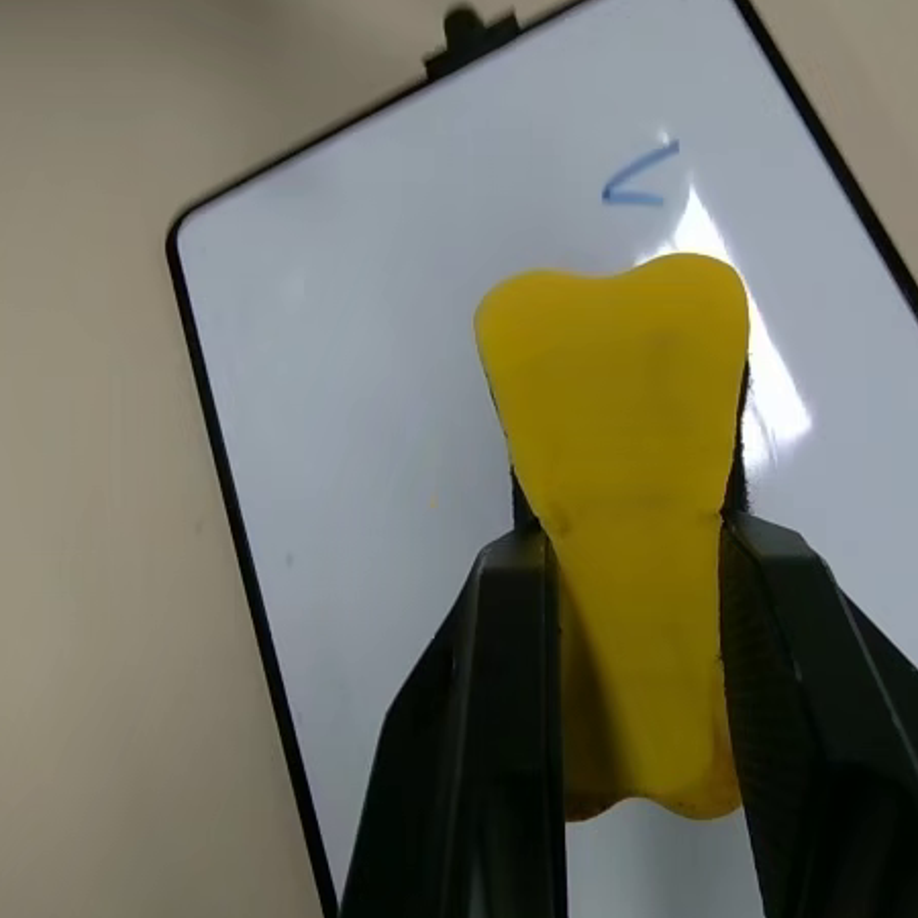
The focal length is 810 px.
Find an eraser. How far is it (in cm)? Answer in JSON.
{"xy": [627, 517], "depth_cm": 9.4}
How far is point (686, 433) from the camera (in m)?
0.096
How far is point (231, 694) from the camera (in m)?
0.224
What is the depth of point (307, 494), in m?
0.241
